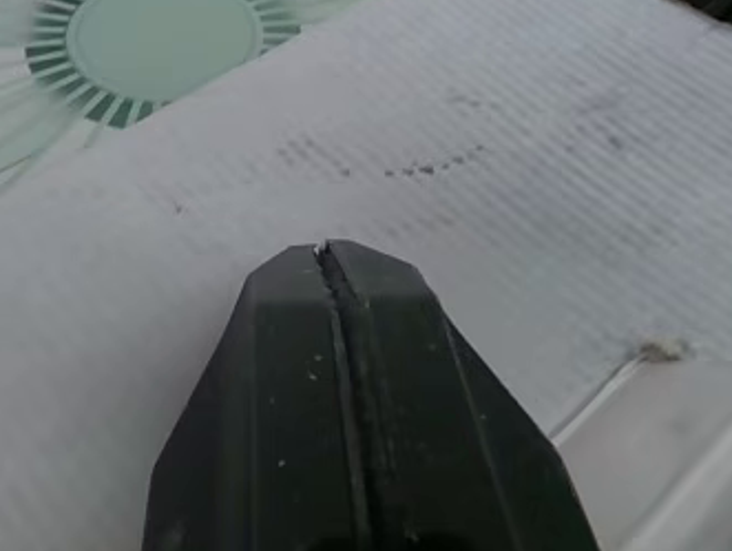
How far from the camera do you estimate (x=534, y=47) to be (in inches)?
5.52

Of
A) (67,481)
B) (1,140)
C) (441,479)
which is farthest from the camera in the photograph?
(1,140)

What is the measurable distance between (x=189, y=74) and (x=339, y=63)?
23 mm

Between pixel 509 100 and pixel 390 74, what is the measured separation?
0.060 ft

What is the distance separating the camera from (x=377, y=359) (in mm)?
71

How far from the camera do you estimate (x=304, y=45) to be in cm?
13.3

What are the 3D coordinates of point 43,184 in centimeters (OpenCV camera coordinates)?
(-4.2, -1.2, 11.0)

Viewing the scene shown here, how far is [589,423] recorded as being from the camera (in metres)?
0.099

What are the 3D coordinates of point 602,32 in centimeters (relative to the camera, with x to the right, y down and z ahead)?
(3.9, -4.0, 14.5)

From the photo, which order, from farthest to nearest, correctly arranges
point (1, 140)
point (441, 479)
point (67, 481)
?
point (1, 140) → point (67, 481) → point (441, 479)

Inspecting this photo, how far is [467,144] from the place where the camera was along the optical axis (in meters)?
0.126

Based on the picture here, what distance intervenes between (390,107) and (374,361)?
0.065 meters

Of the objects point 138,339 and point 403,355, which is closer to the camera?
point 403,355

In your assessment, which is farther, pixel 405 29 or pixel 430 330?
pixel 405 29

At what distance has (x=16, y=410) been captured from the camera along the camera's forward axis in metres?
0.091

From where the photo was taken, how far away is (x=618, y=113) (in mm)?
134

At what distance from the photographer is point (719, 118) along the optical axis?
134 millimetres

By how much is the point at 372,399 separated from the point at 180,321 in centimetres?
4.0

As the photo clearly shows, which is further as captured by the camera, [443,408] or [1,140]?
[1,140]

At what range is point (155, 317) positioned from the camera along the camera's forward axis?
0.101m

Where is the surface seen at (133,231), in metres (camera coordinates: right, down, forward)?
(-0.030, -0.006, 0.108)
